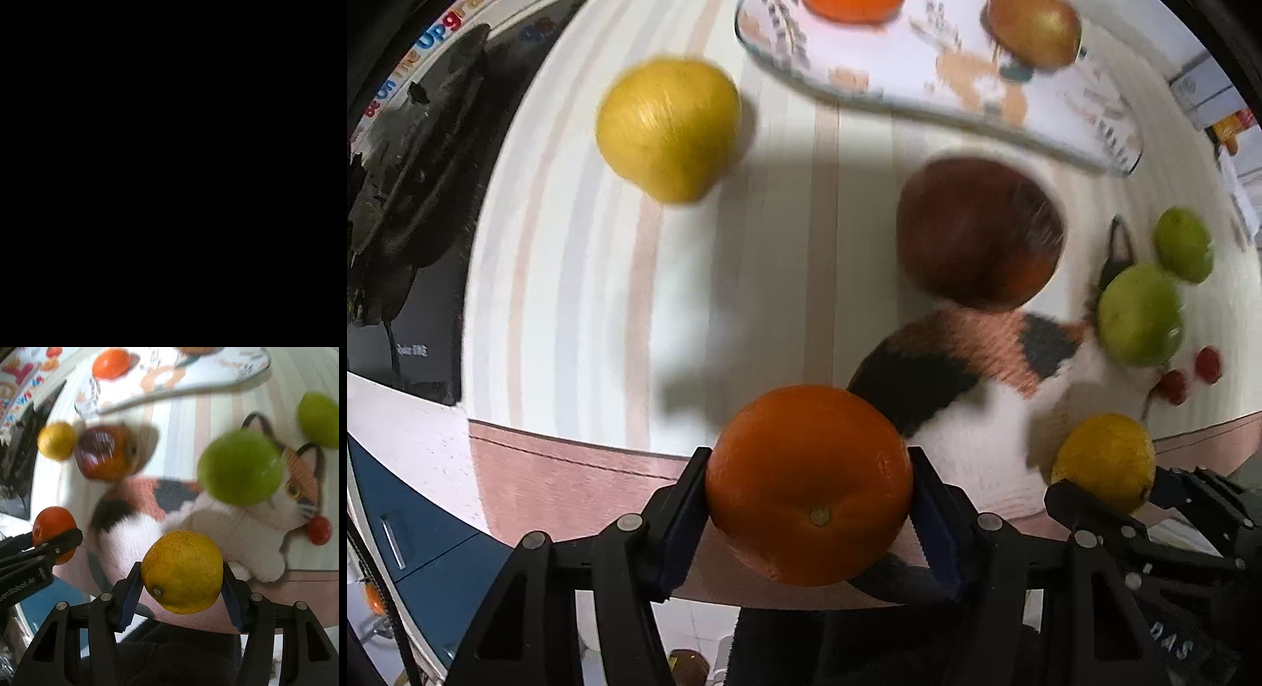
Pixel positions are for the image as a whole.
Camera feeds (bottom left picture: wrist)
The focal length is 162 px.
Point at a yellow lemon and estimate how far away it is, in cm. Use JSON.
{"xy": [182, 571], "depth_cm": 8.4}
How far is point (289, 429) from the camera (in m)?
0.114
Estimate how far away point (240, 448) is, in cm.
8.9
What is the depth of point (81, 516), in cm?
19.2
